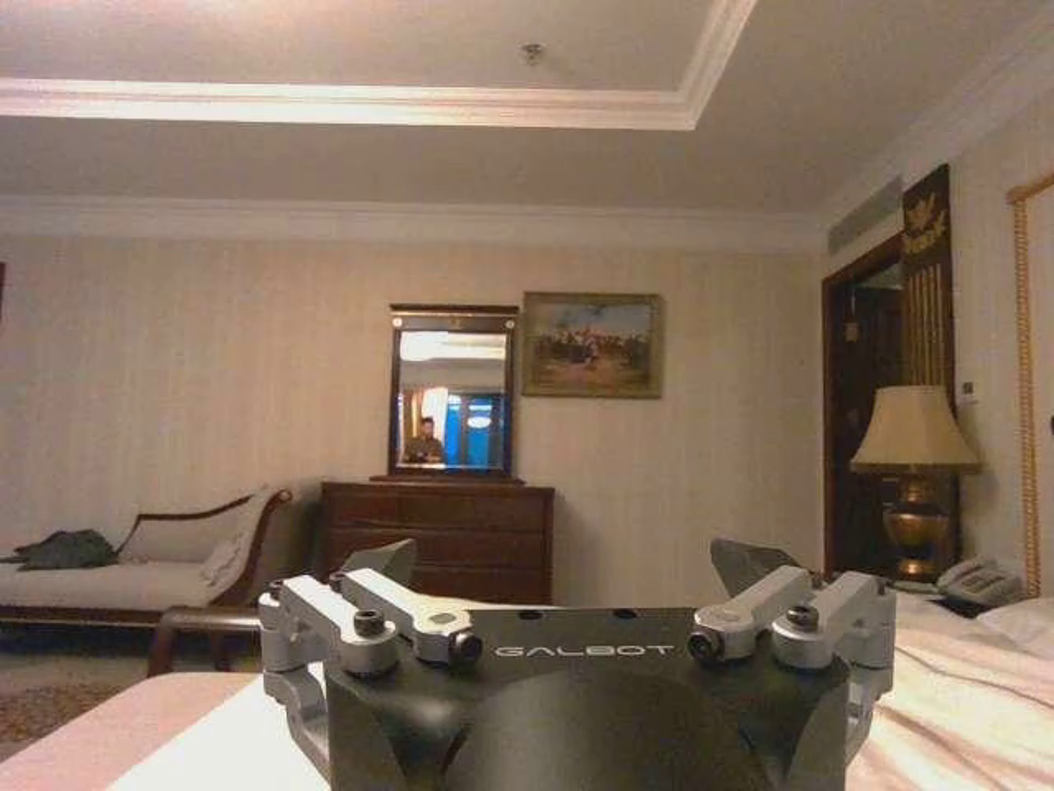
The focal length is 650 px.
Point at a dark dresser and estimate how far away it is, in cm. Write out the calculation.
Position in the image: (485, 534)
Edge pixels: (322, 532), (550, 545)
Apparent size = √((550 − 322)² + (545 − 532)²) = 228 px
True size ≈ 109.6 cm
Distance from the camera = focal length × true size / apparent size = 650 × 109.6 / 228 = 312.5 cm
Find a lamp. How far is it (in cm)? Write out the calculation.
Position in the image: (913, 444)
Edge pixels: (880, 390), (946, 532)
Apparent size = √((946 − 880)² + (532 − 390)²) = 157 px
True size ≈ 54.6 cm
Distance from the camera = focal length × true size / apparent size = 650 × 54.6 / 157 = 226.1 cm
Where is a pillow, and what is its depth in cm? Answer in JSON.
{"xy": [1023, 622], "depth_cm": 156.8}
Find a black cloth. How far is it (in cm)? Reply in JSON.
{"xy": [83, 547], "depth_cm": 326.0}
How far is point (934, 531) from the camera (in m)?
2.27
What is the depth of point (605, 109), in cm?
275.2
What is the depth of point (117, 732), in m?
1.27
